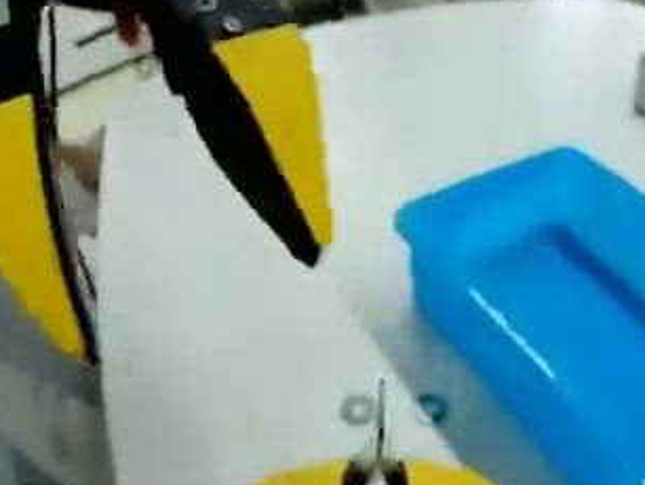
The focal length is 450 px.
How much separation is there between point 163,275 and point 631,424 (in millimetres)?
270

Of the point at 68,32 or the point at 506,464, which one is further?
the point at 68,32

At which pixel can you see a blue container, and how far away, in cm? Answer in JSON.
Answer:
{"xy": [618, 313], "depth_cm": 18.9}

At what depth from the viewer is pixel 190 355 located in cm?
22.2

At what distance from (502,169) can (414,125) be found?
166 millimetres

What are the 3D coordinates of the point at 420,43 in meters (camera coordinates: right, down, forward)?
(0.125, -0.264, 0.540)

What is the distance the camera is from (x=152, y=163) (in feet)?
1.283

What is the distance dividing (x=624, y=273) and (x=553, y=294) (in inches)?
1.74

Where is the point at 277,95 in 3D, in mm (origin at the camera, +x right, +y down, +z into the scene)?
(-9, -27, 79)

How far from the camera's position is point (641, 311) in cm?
18.5

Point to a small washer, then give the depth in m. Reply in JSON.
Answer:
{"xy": [359, 412], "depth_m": 0.184}

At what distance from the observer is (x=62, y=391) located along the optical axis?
214 mm

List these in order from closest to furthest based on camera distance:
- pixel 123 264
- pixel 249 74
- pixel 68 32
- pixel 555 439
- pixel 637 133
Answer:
pixel 249 74
pixel 555 439
pixel 123 264
pixel 637 133
pixel 68 32

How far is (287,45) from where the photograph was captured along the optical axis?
84 millimetres

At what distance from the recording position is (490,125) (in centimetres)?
35.2

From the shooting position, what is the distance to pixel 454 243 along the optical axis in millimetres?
222

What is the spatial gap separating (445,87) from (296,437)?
14.41 inches

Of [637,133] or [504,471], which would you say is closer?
[504,471]

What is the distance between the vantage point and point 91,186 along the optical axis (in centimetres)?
90.0
